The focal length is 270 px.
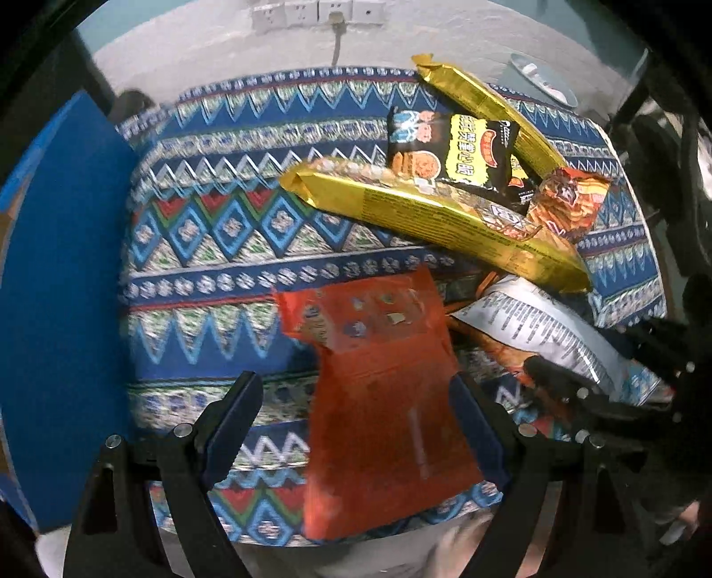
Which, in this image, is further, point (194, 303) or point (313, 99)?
point (313, 99)

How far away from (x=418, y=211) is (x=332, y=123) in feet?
0.422

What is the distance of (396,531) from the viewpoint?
12.2cm

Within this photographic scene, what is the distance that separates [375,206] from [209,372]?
0.146 metres

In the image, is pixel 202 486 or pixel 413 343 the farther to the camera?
pixel 413 343

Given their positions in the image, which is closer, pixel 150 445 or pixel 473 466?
pixel 150 445

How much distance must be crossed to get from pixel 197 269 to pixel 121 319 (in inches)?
2.82

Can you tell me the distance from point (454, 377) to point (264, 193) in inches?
6.87

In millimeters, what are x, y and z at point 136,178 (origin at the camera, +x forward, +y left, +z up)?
(173, 200, 111)

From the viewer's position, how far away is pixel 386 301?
14.6 cm

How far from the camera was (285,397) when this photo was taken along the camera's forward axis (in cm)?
15.6

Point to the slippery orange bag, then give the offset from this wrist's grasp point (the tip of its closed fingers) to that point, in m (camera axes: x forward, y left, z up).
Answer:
[378, 400], offset (-0.018, -0.011, -0.009)

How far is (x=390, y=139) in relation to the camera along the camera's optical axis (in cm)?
18.3

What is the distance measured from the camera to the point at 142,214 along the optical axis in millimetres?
155

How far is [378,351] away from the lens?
123 millimetres

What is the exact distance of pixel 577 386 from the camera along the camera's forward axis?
0.105 meters

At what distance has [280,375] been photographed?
0.524 ft

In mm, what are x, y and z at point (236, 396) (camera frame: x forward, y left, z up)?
(86, 41, -34)
